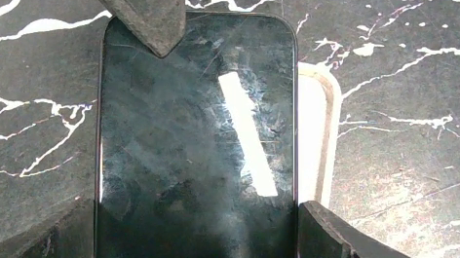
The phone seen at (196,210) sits 0.8 cm from the gripper's fingertips.
